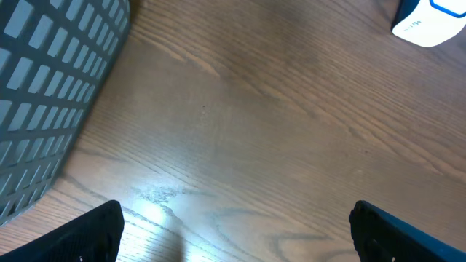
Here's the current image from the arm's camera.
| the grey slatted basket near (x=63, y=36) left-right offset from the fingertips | Left by 6.1 inches |
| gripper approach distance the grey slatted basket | 6.3 inches |
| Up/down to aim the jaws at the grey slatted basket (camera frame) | Up |
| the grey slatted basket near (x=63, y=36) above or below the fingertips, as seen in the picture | Above |
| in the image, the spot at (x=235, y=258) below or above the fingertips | Below |
